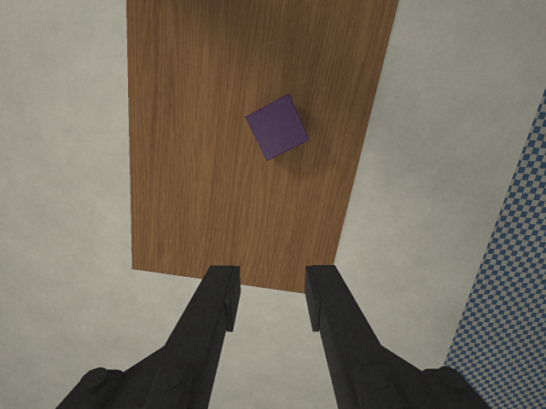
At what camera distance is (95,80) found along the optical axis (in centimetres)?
30.0

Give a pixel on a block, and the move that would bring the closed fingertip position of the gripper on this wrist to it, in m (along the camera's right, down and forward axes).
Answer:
[277,127], offset (0.005, -0.111, 0.163)

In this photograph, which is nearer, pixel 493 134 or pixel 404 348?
pixel 493 134

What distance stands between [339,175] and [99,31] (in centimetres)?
33.6

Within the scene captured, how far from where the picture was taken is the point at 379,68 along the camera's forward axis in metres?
0.29

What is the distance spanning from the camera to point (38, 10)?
28.1cm

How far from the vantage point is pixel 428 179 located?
32.5 centimetres

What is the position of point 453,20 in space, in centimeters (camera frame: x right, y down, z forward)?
(20.2, -20.7, 27.3)

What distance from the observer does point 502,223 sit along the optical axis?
1115 millimetres

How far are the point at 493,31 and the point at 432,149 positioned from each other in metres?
0.14

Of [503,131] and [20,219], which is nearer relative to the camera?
[503,131]

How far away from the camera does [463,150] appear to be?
313mm

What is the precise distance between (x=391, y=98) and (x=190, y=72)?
0.24 m

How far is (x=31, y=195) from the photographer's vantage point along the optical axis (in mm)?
345

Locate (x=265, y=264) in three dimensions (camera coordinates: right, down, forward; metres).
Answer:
(-0.011, 0.090, 0.364)

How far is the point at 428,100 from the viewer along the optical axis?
0.976 ft

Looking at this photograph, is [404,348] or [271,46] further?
[404,348]

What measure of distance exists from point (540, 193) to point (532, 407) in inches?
52.78
